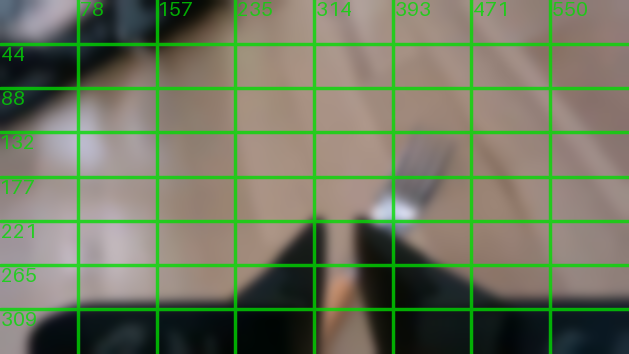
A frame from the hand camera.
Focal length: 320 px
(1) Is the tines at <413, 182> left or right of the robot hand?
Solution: right
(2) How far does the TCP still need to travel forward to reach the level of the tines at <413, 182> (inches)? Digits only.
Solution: 3.0
